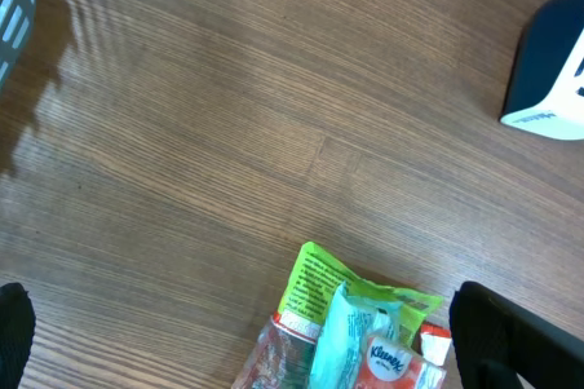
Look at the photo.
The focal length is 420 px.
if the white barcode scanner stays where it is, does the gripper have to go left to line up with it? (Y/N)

N.

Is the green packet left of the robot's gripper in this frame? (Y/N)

N.

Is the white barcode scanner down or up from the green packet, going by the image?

Up.

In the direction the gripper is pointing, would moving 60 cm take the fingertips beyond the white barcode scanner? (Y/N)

Y.

